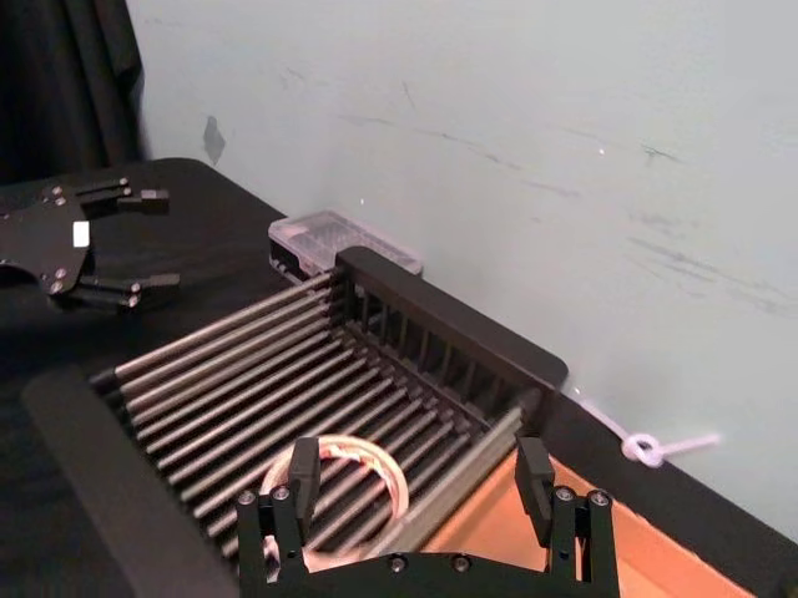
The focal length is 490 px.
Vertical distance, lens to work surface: 30.2 cm
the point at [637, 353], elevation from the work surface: 7.5 cm
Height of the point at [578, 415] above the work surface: 0.0 cm
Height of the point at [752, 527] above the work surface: 0.0 cm
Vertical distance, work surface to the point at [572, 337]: 5.8 cm
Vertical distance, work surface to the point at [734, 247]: 17.6 cm
